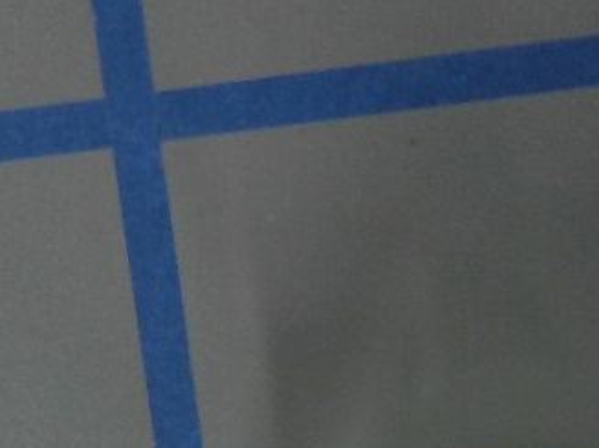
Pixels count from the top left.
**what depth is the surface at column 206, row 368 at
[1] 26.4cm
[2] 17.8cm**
2

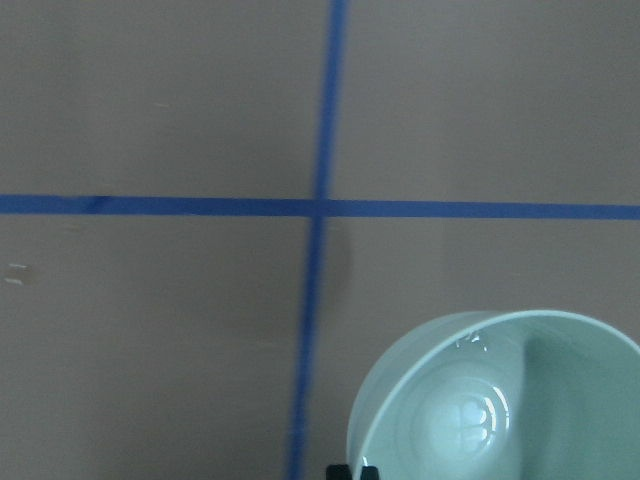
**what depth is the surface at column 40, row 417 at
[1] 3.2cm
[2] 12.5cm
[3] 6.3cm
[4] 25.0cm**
4

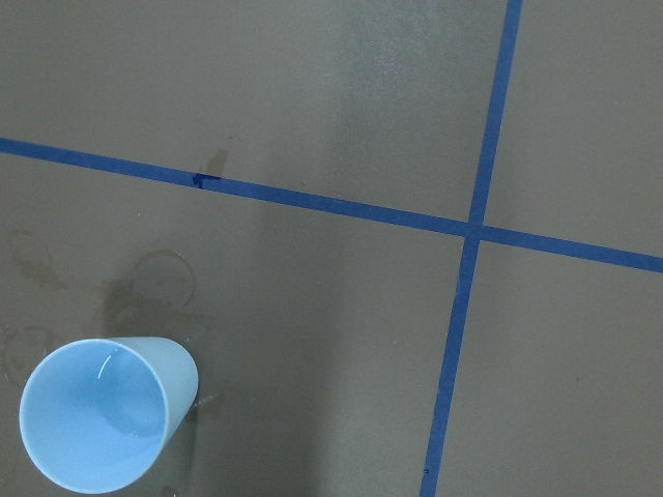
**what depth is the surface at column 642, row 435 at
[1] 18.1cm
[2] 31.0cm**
2

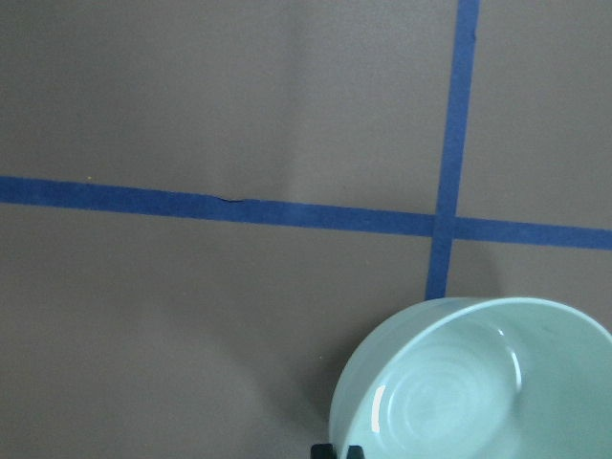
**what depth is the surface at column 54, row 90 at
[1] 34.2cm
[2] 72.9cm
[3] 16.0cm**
3

